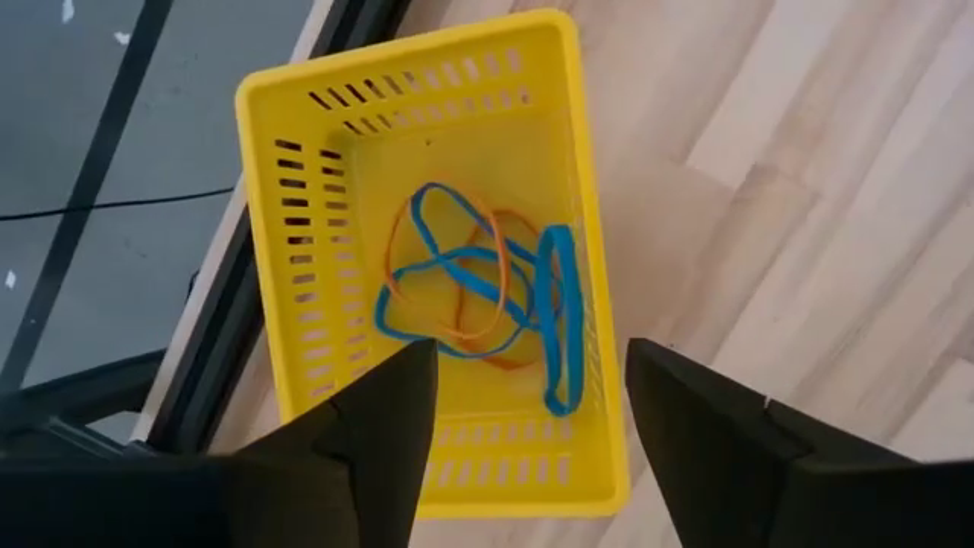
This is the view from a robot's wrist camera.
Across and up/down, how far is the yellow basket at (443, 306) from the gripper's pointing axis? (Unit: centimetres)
left: 3.1 cm, down: 2.8 cm

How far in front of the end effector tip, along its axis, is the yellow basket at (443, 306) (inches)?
roughly 3.8 in

